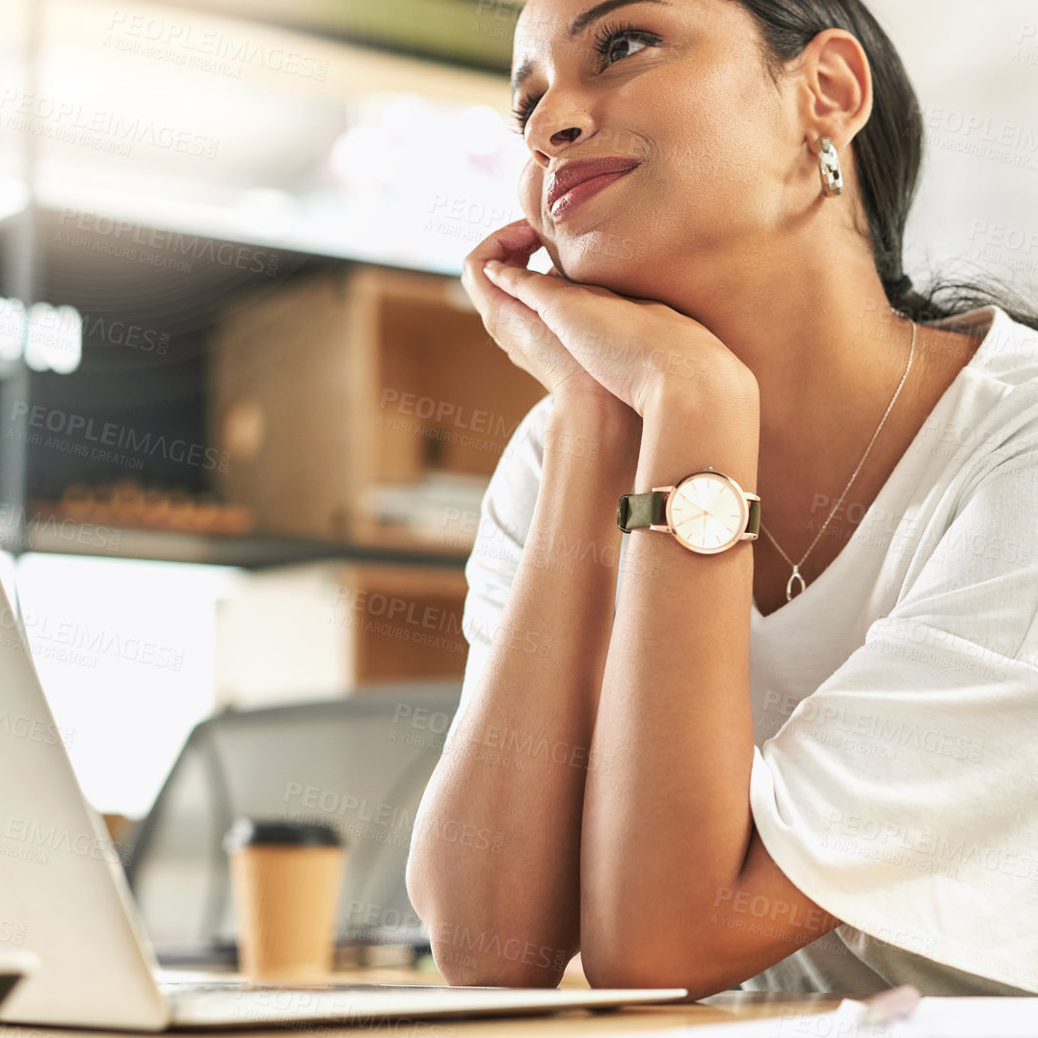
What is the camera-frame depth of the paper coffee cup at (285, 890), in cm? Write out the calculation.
Opposite edges: (284, 820), (284, 980)
Real span across the view ~ 13.6 cm
Span in the image = 980 - 820 = 160 px
Focal length ~ 1660 px
Distance from the camera = focal length * real span / span in the image = 1660 * 13.6 / 160 = 141.1 cm
